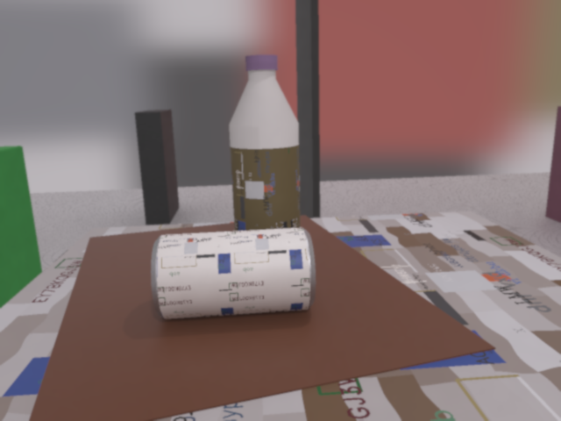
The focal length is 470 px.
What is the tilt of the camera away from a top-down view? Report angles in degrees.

76

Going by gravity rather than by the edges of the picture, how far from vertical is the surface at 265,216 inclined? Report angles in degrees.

0

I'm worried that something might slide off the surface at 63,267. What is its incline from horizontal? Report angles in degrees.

0

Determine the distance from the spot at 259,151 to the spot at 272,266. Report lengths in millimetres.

126

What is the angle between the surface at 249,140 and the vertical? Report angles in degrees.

0

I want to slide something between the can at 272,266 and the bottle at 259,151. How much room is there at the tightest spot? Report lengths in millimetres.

39

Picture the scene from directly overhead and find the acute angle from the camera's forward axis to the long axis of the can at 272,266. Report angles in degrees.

85

